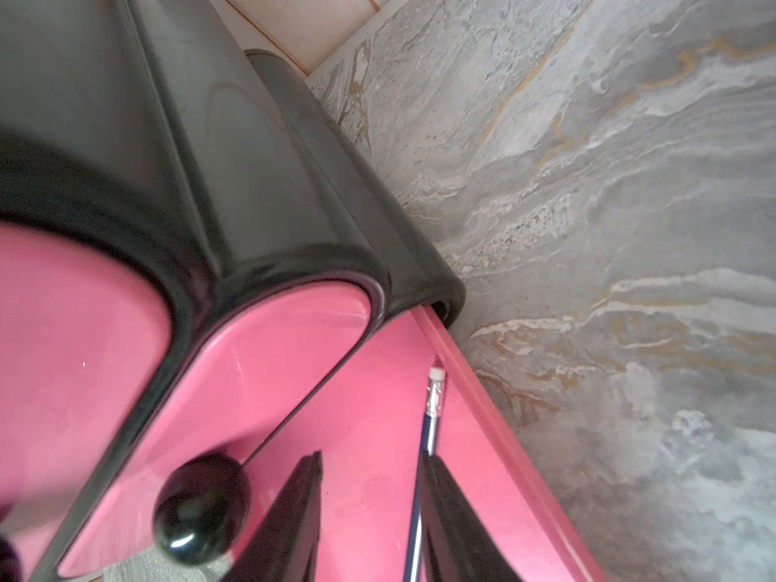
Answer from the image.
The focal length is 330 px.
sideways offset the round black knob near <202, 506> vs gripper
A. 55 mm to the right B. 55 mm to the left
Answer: B
